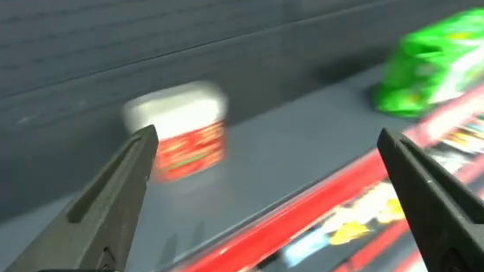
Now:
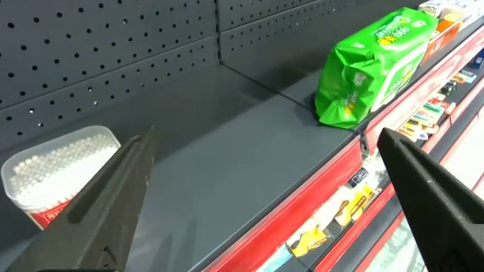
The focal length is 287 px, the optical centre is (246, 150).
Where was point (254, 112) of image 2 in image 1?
[317, 95]
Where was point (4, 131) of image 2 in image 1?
[109, 87]
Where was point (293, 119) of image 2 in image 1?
[354, 105]
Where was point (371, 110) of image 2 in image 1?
[433, 101]
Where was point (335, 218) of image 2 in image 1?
[376, 215]
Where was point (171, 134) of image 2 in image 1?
[242, 106]
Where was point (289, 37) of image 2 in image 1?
[354, 32]
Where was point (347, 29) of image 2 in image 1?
[414, 29]
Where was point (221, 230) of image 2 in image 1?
[285, 185]
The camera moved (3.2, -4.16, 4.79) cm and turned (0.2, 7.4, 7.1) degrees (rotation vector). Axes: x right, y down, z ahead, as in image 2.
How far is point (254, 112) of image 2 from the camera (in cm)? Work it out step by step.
Same point in image 1: (317, 95)
Lens distortion: small
Corrected for the turn = (317, 95) rotated by (-0.2, -7.4, -7.1) degrees = (272, 91)
Parallax in y = 91 - 112 = -21 px
Pixels from centre = 91 - 150 = -59 px
Depth = (focal length * move down - pixels from centre * move ahead) / parallax = (287 * (-4.16) - (-59) * 4.79) / (-21) = (-1193.92 - (-282.61)) / (-21) = -911.31 / (-21) = 43.4 cm
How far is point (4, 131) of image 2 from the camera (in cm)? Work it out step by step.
Same point in image 1: (109, 87)
Lens distortion: small
Corrected for the turn = (109, 87) rotated by (-0.2, -7.4, -7.1) degrees = (53, 104)
Parallax in x = 53 - 4 = 49 px
Pixels from centre = 53 - 246 = -193 px
Depth = (focal length * move right - pixels from centre * move ahead) / parallax = (287 * 3.2 - (-193) * 4.79) / 49 = (918.4 - (-924.47)) / 49 = 1842.87 / 49 = 37.6 cm
